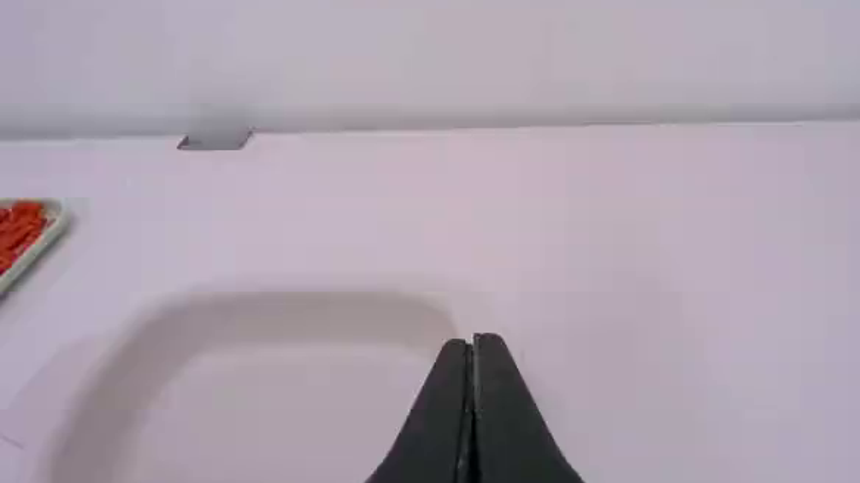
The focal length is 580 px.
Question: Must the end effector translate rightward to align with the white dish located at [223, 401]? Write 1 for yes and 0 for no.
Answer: 0

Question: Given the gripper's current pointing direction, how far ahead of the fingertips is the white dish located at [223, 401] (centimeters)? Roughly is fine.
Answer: around 15 centimeters

